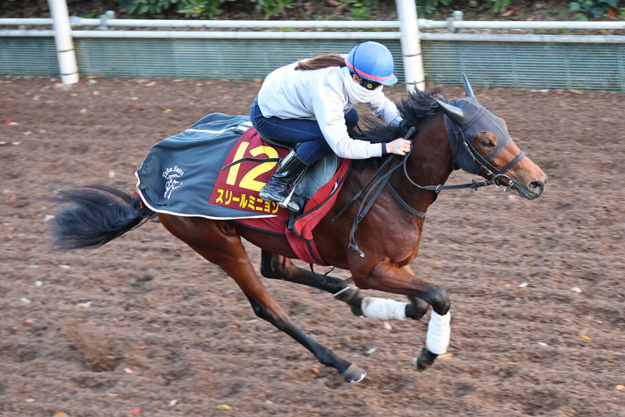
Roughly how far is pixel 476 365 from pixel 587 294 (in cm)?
170

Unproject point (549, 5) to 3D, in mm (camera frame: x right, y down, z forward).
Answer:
(3380, -2897, 19109)

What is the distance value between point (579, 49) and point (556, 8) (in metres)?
2.28

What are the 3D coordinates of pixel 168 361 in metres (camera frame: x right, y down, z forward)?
(-1.08, 1.15, 10.05)

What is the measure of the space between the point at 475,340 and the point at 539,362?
0.73 m

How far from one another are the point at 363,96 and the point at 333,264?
1597 millimetres

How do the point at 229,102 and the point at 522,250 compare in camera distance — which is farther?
the point at 229,102

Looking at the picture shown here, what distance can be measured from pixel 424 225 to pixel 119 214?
3640mm

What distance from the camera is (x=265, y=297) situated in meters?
9.99

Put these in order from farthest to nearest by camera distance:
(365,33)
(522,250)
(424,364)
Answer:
1. (365,33)
2. (522,250)
3. (424,364)

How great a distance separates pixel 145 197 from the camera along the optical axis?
996 centimetres

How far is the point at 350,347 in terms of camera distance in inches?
396

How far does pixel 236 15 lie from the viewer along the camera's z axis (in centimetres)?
2222

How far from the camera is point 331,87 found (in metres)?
8.29

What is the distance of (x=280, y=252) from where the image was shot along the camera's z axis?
977 centimetres

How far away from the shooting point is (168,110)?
1878 cm

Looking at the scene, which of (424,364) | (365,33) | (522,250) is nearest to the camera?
(424,364)

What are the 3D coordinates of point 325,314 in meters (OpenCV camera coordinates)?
(0.11, 0.86, 10.92)

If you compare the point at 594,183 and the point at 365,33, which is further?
the point at 365,33

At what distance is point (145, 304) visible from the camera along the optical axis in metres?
11.5

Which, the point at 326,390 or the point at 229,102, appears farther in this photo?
the point at 229,102

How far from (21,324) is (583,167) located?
6181mm

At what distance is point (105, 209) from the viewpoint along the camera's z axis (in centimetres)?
1070
